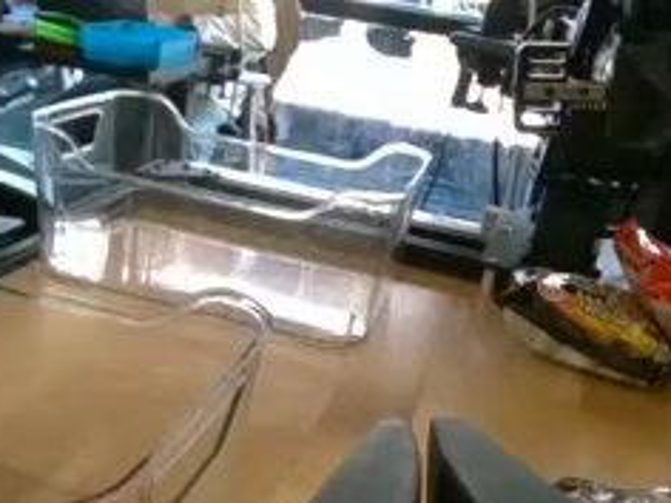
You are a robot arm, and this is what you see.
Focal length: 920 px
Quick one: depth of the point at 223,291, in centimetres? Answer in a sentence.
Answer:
Its depth is about 64.0 cm.
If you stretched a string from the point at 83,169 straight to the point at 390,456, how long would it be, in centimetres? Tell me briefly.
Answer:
56.7 cm
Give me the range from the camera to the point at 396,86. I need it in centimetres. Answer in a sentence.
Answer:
The camera is 285.5 cm from the point at 396,86.
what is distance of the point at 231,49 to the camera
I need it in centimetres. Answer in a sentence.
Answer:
It's 247.6 cm away.
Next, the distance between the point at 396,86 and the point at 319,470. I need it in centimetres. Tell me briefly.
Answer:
Somewhere around 249.0 cm.
